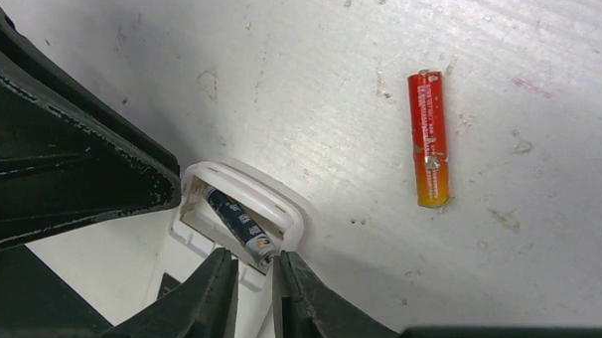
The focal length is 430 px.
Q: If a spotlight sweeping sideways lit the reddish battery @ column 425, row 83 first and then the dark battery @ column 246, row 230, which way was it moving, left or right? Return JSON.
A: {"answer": "left"}
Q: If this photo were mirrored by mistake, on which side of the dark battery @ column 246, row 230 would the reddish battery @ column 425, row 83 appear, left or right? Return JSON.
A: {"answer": "left"}
